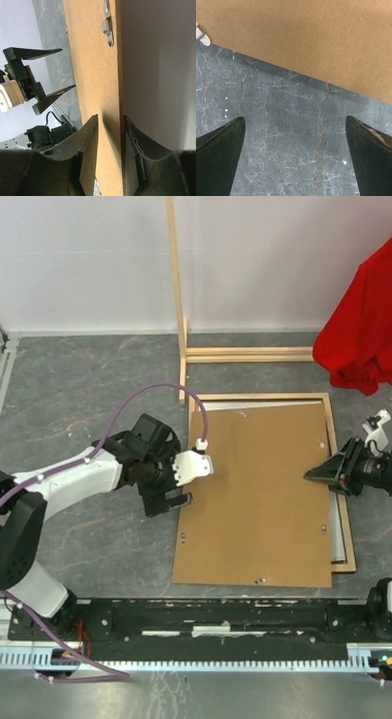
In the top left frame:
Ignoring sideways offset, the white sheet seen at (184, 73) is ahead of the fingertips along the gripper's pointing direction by 0.040 meters.
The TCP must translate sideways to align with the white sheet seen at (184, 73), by 0.069 meters right.
